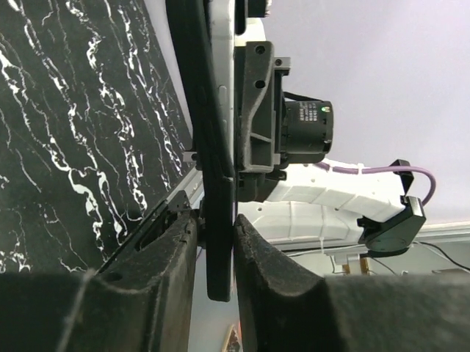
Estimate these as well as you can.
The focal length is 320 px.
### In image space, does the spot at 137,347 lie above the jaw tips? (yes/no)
no

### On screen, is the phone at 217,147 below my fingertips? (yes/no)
no

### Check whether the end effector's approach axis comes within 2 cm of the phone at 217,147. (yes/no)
no

